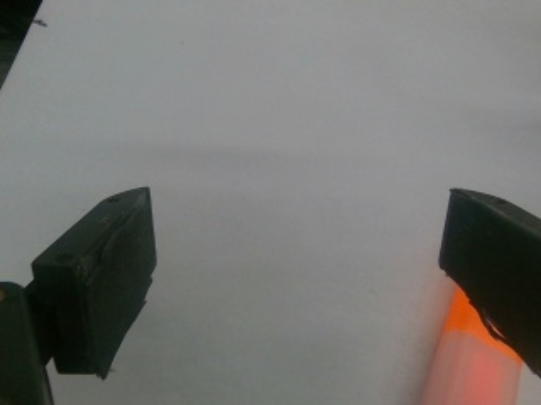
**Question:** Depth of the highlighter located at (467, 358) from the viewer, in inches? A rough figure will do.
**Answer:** 5

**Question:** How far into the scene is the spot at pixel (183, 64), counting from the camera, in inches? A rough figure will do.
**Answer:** 8

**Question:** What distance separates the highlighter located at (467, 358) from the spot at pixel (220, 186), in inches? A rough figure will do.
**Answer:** 4

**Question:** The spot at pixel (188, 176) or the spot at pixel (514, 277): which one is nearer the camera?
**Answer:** spot at pixel (514, 277)

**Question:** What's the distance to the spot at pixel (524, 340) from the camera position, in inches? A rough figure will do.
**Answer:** 3

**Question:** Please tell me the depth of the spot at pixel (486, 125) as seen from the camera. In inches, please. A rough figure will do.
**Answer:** 9

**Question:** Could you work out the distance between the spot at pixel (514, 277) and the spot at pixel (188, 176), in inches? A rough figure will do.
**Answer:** 5

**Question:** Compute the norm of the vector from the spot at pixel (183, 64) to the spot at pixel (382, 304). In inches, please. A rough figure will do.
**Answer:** 6

